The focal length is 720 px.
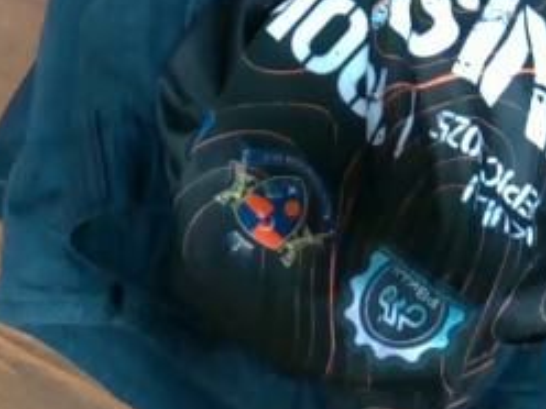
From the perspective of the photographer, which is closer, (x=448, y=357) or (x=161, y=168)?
(x=448, y=357)

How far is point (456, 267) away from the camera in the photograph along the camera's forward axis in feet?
0.93

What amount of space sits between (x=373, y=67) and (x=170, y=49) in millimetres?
90

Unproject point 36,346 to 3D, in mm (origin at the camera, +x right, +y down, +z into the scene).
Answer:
(-115, 69, 340)

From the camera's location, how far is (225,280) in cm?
28.7

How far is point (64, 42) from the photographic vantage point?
0.35 metres

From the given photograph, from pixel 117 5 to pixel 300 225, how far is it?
0.13m

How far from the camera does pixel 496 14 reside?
30.4 cm

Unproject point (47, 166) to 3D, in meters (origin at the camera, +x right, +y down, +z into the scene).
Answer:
(-0.099, -0.016, 0.314)

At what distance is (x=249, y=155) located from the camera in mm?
279

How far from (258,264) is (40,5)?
23.9 cm

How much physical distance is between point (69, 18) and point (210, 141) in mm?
129

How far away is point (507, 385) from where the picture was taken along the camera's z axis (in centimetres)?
34.6

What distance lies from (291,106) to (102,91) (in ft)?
0.27

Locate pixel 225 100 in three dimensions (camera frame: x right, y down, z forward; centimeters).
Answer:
(-1.8, -4.0, 28.3)

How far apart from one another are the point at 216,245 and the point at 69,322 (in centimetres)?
7.7

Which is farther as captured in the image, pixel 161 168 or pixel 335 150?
pixel 161 168

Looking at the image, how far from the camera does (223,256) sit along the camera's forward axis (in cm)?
28.4

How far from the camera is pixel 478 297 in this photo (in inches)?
11.11

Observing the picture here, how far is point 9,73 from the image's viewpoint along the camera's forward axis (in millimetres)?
403
